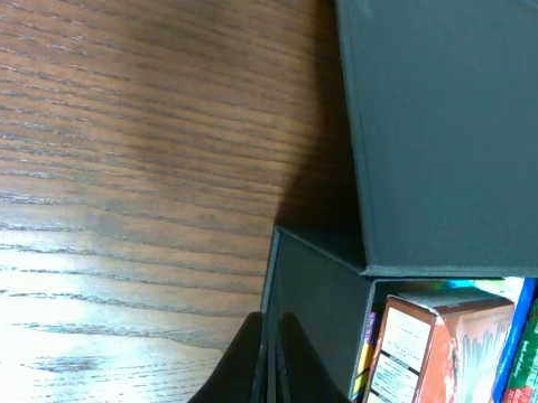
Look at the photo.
Operator: How much reach is still needed along the approach axis to get level with the brown box seen at <444, 325>?
Robot: 3.5 cm
Operator: How far to the left or right of where the gripper is pointing is the brown box seen at <444, 325>?
Robot: right 6.9 cm
